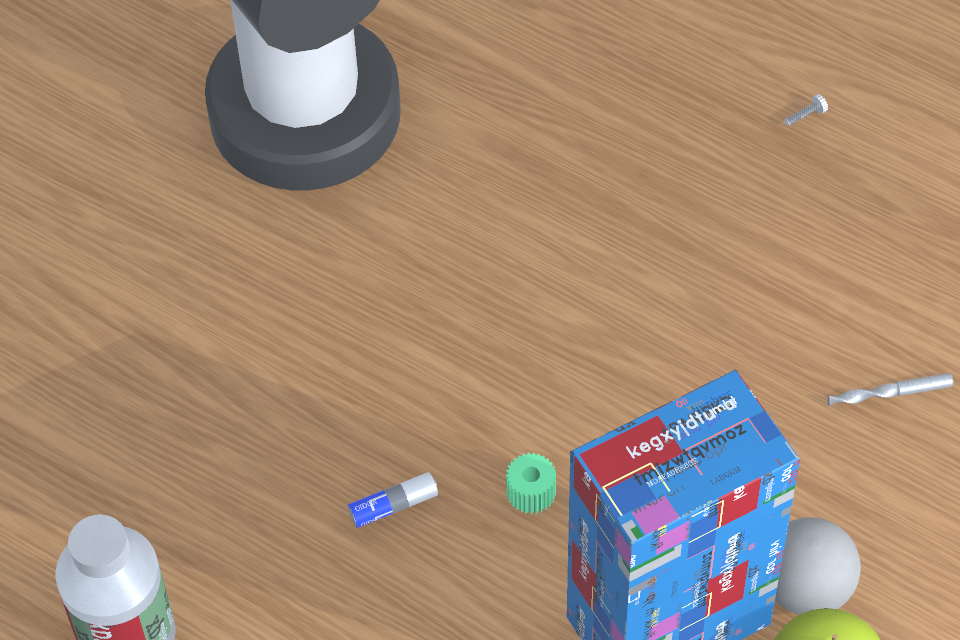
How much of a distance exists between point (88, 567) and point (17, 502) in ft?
0.521

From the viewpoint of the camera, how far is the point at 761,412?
1.238m

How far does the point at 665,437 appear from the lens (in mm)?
1232

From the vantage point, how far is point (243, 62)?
150.6 cm

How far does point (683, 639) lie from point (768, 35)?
0.449 m

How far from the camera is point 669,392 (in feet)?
4.795

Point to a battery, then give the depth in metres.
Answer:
(392,499), 1.412 metres

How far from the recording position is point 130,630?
4.351ft

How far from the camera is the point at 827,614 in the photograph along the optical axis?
1.325 metres

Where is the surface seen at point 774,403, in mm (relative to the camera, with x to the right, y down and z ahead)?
(170, 48, 1456)

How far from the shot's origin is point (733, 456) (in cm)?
122.5

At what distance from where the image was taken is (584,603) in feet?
4.380

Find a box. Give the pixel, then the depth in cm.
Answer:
[680, 520], 120.9 cm

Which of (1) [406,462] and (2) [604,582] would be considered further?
(1) [406,462]

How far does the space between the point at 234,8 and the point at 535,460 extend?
317mm

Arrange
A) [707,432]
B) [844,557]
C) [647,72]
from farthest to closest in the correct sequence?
1. [647,72]
2. [844,557]
3. [707,432]

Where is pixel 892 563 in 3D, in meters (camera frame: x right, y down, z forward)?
(0.229, 0.135, 1.399)

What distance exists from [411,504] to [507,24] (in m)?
0.356

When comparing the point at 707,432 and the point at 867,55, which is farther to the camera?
the point at 867,55
